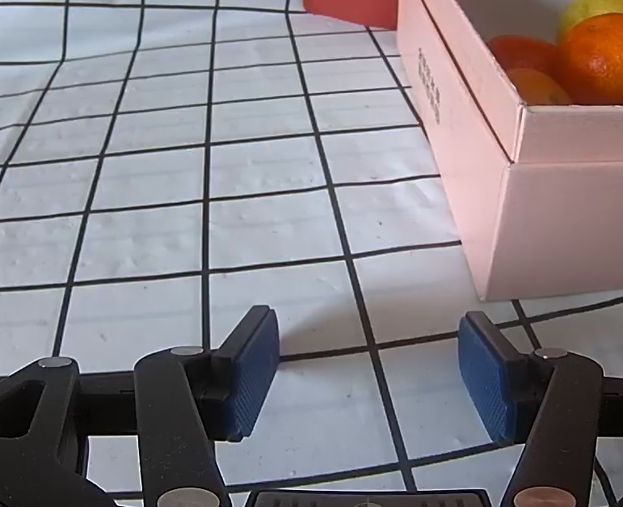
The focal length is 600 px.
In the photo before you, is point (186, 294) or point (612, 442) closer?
point (612, 442)

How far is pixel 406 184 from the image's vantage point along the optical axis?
23.0 centimetres

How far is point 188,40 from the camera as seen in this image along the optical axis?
0.35 metres

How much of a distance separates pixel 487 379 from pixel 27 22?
1.084ft

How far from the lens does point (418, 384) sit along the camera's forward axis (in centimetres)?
16.3

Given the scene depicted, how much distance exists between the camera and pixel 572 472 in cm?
6.7

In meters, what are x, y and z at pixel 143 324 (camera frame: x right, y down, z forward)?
(-0.052, 0.023, 0.183)

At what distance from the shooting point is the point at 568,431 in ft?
0.25

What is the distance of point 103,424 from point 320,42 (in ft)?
0.95

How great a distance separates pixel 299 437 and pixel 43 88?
0.838 feet

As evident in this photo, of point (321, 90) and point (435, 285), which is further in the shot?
point (321, 90)

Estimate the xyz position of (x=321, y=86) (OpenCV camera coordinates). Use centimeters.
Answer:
(0.4, -8.3, 29.4)

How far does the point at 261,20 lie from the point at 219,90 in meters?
0.10

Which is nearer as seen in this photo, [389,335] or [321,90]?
[389,335]

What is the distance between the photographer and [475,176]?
0.591 feet

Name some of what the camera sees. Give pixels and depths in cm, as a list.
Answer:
- checked cloth (39, 132): 27.3 cm

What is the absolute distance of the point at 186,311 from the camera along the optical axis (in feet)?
0.61

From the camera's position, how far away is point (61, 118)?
28.1 centimetres
